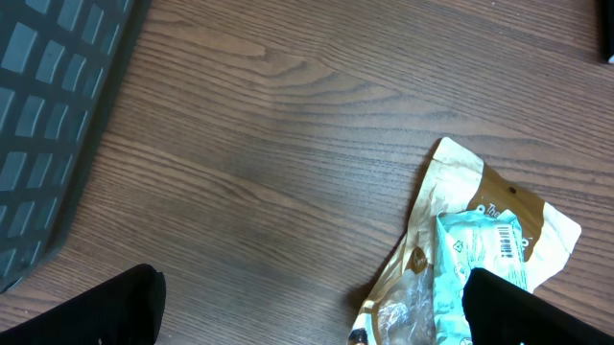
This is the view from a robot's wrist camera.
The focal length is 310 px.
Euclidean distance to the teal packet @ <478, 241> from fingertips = 194 mm
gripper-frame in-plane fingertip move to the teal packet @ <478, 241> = right: 131 mm / down: 79 mm
